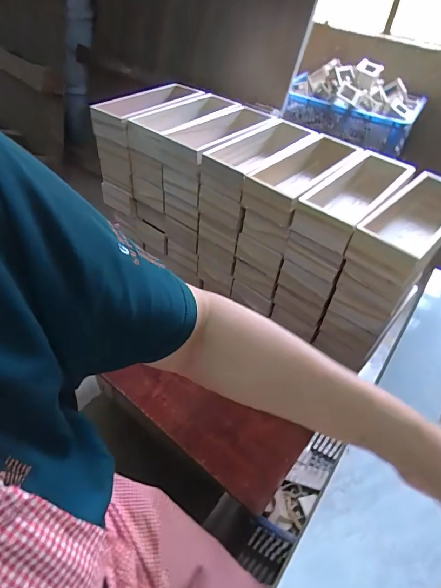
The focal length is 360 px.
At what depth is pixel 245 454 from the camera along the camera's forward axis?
671 mm

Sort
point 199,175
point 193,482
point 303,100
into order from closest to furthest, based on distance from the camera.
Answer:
point 199,175 → point 193,482 → point 303,100

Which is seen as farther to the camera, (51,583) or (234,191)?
(234,191)

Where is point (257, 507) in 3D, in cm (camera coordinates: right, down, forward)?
(6.3, 36.2, 61.2)

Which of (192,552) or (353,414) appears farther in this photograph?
(192,552)

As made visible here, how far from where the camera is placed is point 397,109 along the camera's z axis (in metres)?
1.51

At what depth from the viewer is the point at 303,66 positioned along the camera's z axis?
5.769 feet

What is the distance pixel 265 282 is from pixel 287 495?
26.16 inches

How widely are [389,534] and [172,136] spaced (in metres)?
0.75

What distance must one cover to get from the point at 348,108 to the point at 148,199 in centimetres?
122.1

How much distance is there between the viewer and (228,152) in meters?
0.74

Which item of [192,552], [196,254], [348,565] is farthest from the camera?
[196,254]

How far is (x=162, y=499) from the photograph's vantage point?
1.493ft

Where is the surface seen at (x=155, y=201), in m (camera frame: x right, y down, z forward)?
(-0.152, -0.218, 0.851)

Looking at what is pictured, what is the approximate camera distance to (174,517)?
44.9 centimetres

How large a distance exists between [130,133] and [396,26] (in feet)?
5.42

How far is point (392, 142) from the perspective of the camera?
1580 mm

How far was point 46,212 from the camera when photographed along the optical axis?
166mm

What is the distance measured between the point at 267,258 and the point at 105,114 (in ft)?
1.55

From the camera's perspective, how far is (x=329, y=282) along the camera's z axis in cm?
64.4

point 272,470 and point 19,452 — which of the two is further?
point 272,470

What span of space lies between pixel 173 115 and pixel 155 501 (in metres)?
0.79

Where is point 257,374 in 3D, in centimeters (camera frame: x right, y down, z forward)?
(3.3, 7.2, 32.4)
